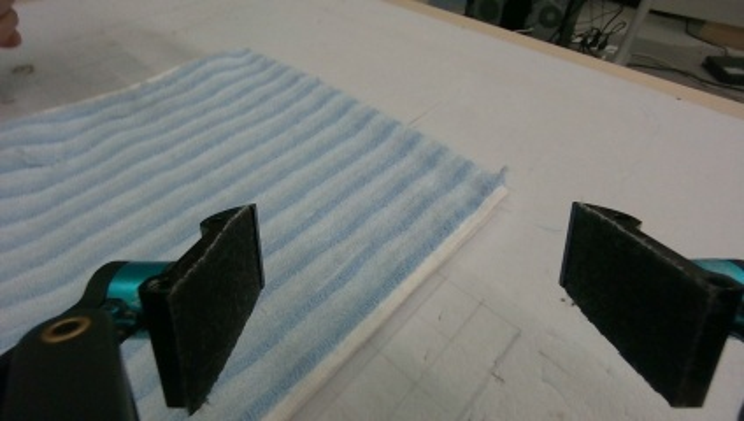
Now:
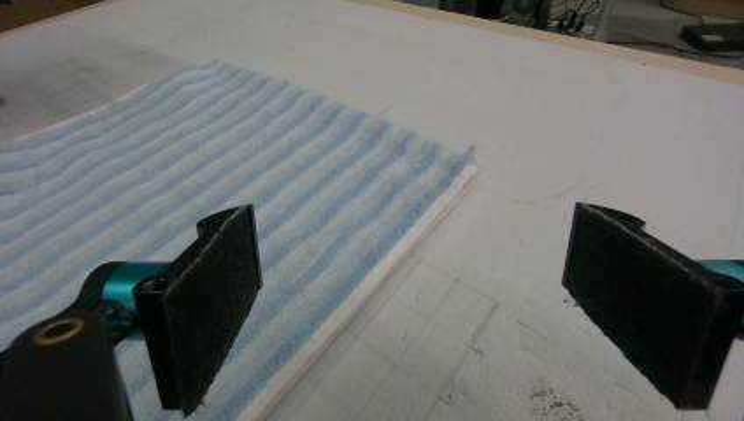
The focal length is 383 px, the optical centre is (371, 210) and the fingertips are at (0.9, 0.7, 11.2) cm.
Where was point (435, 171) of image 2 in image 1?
[465, 189]
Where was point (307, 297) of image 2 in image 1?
[333, 306]
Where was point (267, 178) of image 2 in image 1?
[296, 178]
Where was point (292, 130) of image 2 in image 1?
[323, 131]
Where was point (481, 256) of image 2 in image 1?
[507, 281]
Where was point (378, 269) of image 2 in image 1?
[405, 284]
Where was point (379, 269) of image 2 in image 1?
[406, 284]
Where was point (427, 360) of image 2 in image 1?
[447, 382]
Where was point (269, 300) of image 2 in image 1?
[293, 305]
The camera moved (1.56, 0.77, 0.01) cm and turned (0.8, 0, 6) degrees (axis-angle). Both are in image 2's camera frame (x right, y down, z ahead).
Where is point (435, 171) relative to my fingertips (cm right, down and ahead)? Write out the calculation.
In image 1: (465, 189)
Lens distortion: small
Without the rotation = (465, 189) rotated by (-0.8, 0, -6) degrees = (462, 185)
Disparity in x = 462 - 435 = 27 px
Pixels from centre = 462 - 371 = 91 px
Depth = (focal length * move right - pixels from centre * move ahead) / disparity = (383 * 1.56 - 91 * 0.01) / 27 = (597.48 - 0.91) / 27 = 596.57 / 27 = 22.1 cm
Right of the camera = (x - centre x) * depth / focal length = (435 - 371) * 22.1 / 383 = 3.7 cm
Down from the camera = (y - centre y) * depth / focal length = (171 - 210) * 22.1 / 383 = -2.3 cm
From the fingertips = (right, down, depth) - fingertips = (3.7, -2.3, 22.1) - (0.9, 0.7, 11.2) = (2.8, -3.0, 10.9) cm
Between the fingers? no
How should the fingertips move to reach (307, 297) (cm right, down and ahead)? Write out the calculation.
In image 1: (333, 306)
Lens distortion: small
Without the rotation = (333, 306) rotated by (-0.8, 0, -6) degrees = (343, 315)
Disparity in x = 343 - 307 = 36 px
Pixels from centre = 343 - 371 = -28 px
Depth = (focal length * move right - pixels from centre * move ahead) / disparity = (383 * 1.56 - (-28) * 0.01) / 36 = (597.48 - (-0.28)) / 36 = 597.76 / 36 = 16.6 cm
Right of the camera = (x - centre x) * depth / focal length = (307 - 371) * 16.6 / 383 = -2.8 cm
Down from the camera = (y - centre y) * depth / focal length = (297 - 210) * 16.6 / 383 = 3.8 cm
From the fingertips = (right, down, depth) - fingertips = (-2.8, 3.8, 16.6) - (0.9, 0.7, 11.2) = (-3.7, 3.1, 5.4) cm
Between the fingers? no
